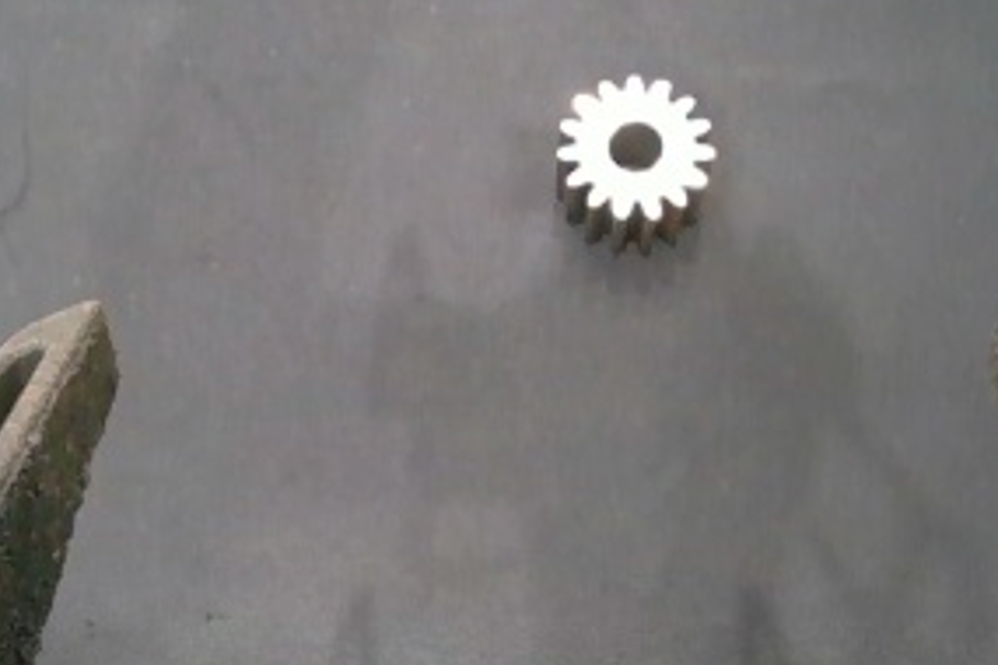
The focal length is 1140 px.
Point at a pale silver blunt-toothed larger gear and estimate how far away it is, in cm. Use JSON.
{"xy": [635, 155], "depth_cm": 31.3}
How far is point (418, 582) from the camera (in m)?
0.31
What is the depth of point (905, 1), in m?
0.34
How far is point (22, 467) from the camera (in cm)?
9.8
